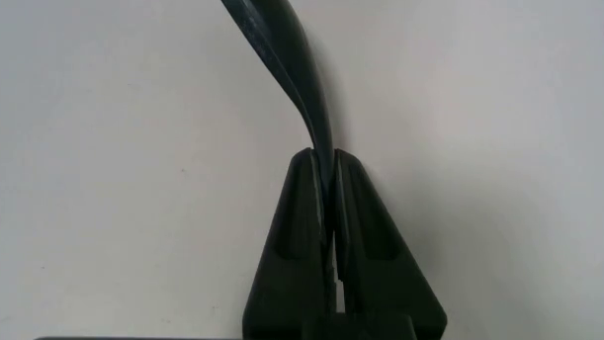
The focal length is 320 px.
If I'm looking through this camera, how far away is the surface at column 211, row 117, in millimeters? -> 124
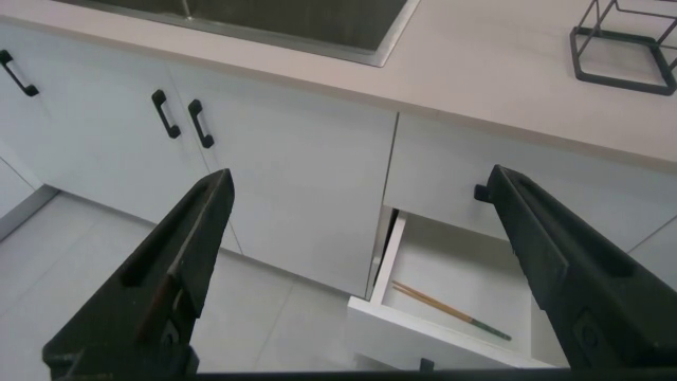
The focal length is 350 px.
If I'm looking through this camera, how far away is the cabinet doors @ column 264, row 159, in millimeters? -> 551
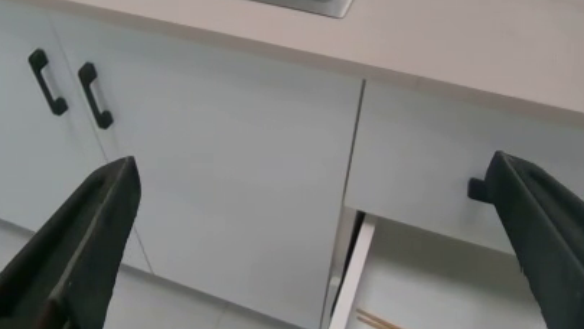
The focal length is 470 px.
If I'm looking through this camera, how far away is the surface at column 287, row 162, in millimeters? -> 513
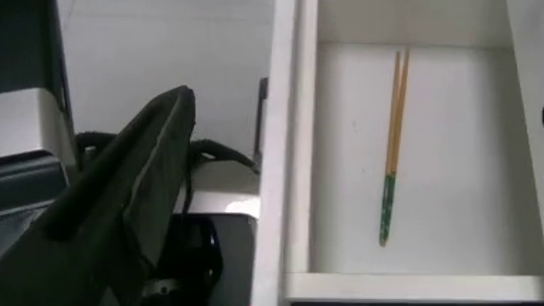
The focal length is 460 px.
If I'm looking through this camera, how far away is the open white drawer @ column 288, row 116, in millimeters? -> 365
